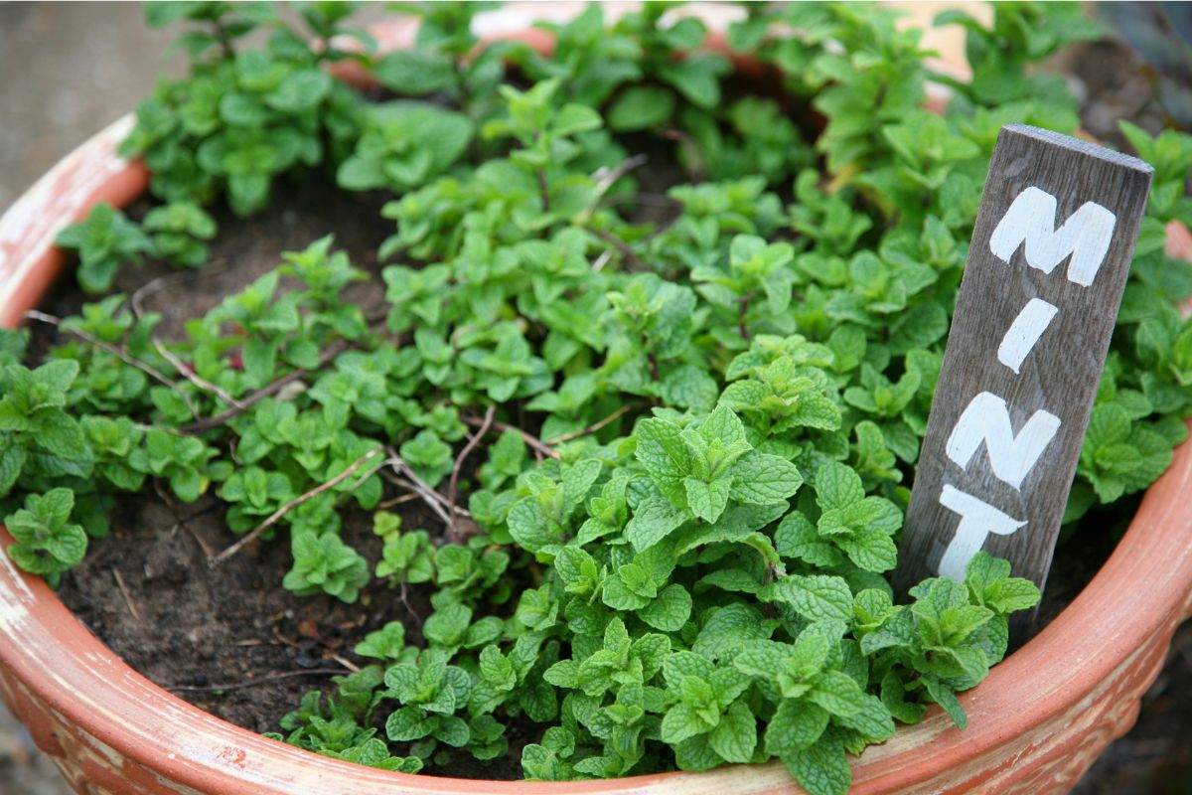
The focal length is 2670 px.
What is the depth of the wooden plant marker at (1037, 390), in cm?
85.3
